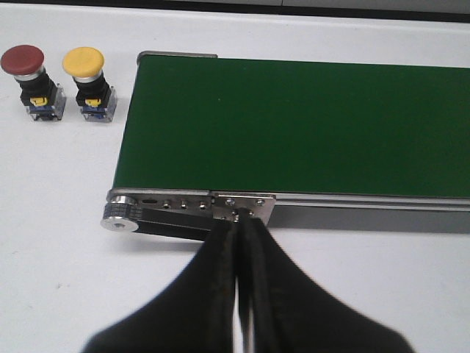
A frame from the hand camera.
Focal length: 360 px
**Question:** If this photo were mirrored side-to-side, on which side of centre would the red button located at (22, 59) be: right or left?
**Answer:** Right

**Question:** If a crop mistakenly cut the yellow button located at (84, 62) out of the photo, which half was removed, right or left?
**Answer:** Left

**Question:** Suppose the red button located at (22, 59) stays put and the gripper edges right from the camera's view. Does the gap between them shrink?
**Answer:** No

